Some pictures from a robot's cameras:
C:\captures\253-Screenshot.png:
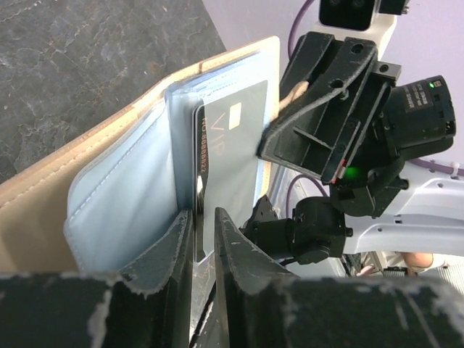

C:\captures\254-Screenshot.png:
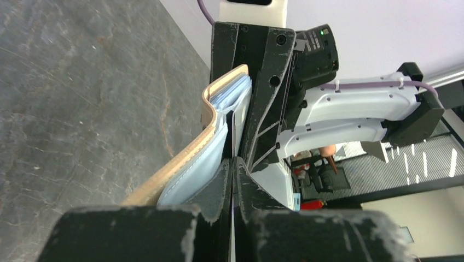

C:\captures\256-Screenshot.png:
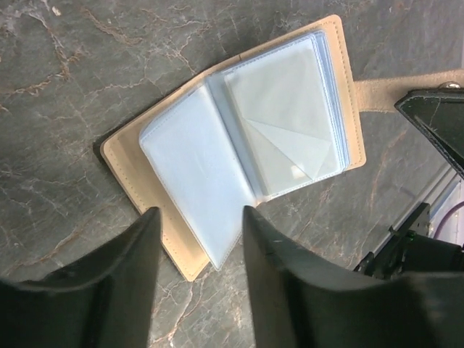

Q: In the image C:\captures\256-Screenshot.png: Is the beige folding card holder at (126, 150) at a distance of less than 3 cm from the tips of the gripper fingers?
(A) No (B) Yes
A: A
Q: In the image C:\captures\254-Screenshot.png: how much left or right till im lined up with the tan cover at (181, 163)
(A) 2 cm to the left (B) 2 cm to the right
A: A
